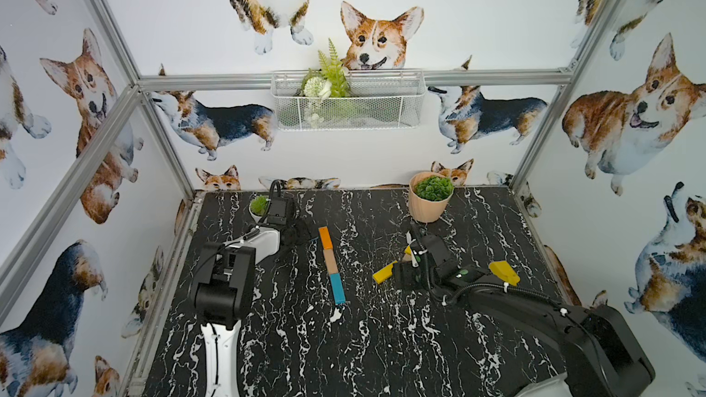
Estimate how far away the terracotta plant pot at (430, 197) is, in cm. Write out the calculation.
Endpoints: (408, 197), (452, 197)
Actual size: about 13.4 cm
Apparent size = 452 - 408 = 44 px
Focal length: about 340 px
Distance = focal length * actual size / apparent size = 340 * 13.4 / 44 = 103.5 cm
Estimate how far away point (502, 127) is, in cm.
110.1
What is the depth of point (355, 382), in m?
0.827
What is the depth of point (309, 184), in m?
1.268
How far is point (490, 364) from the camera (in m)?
0.853
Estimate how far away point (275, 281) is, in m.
1.006
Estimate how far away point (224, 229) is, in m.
1.138
